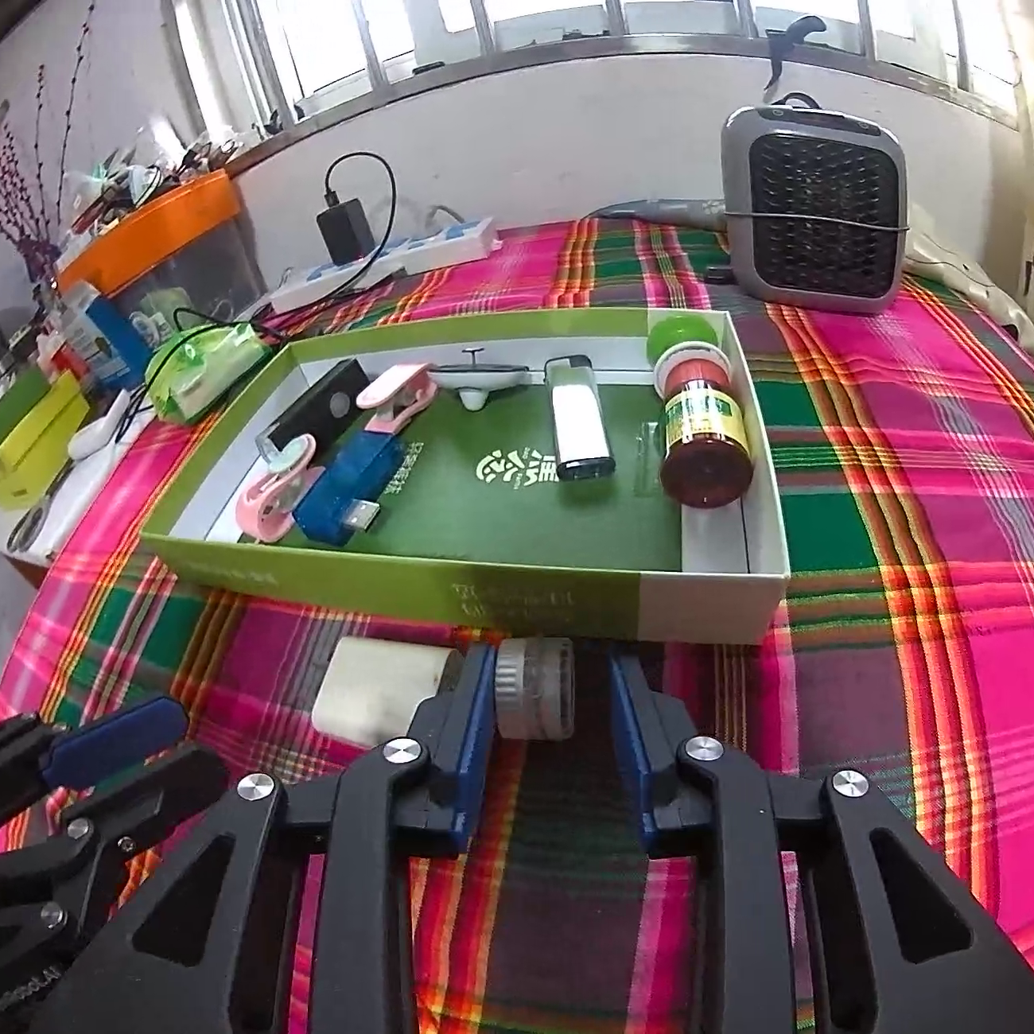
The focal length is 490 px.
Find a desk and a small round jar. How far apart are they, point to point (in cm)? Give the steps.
Desk: pixel (948, 557), depth ≈ 13.1 cm
Small round jar: pixel (535, 689), depth ≈ 11.3 cm
Difference in the image plane ≈ 14.8 cm
Depth difference = 13.1 − 11.3 = 1.8 cm
Total distance = √(difference in the image plane² + depth difference²) = √(14.8² + 1.8²) = 14.9 cm
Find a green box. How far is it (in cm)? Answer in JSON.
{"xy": [470, 593], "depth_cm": 13.0}
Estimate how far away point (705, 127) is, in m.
0.352
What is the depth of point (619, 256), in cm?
35.0
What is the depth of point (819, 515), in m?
0.154
